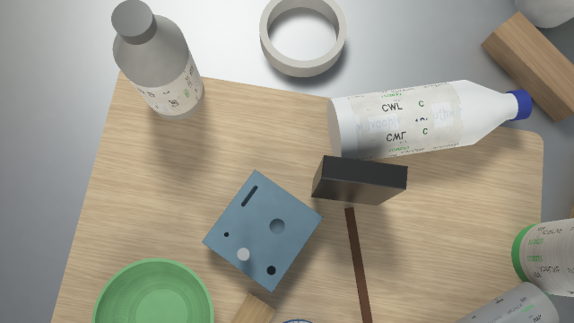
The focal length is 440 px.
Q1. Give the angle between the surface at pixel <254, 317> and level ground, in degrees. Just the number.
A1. 0

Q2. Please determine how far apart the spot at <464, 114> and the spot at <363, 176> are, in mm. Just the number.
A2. 129

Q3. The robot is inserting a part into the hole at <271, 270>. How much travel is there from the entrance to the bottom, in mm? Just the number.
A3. 16

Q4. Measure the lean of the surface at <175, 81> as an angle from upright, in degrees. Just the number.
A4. 0

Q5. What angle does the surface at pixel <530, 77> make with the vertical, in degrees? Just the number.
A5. 0

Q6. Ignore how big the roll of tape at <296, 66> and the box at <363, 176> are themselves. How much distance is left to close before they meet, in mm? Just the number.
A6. 111

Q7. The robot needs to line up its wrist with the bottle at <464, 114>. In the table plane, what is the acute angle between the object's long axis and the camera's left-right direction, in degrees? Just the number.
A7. 9

